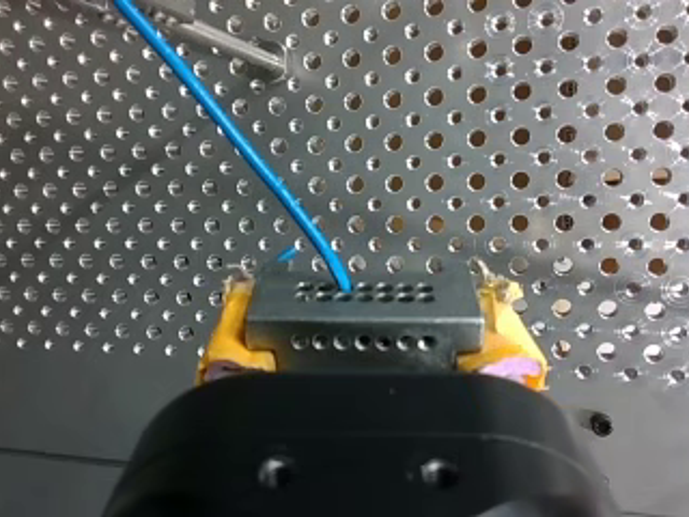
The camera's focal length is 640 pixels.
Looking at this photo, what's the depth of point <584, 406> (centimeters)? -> 30.5
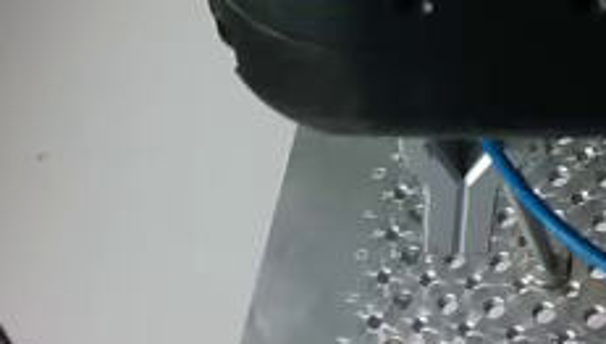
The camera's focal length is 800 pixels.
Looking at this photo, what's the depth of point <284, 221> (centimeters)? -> 37.5
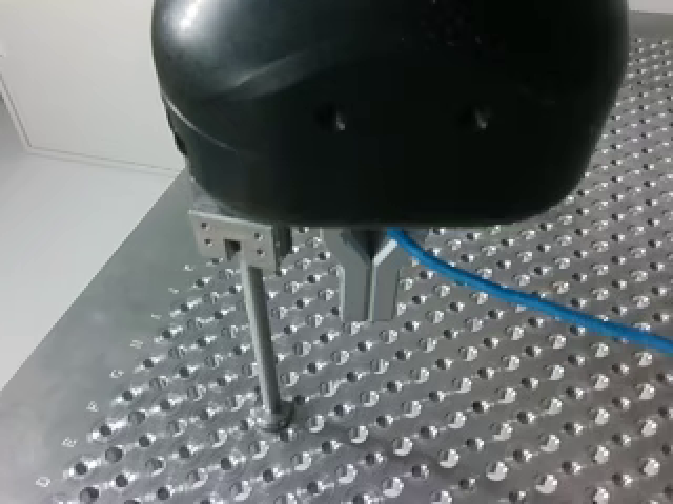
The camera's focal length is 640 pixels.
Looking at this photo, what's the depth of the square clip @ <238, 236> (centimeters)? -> 21.1
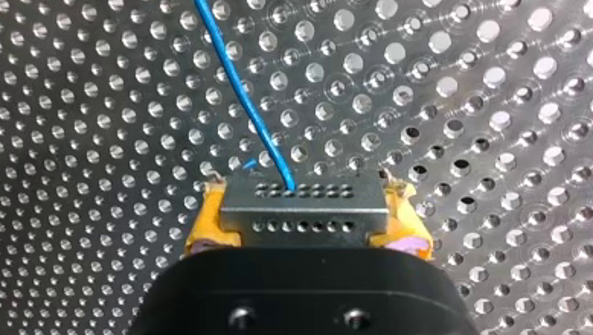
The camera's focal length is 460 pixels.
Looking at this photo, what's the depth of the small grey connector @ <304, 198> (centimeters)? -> 12.2
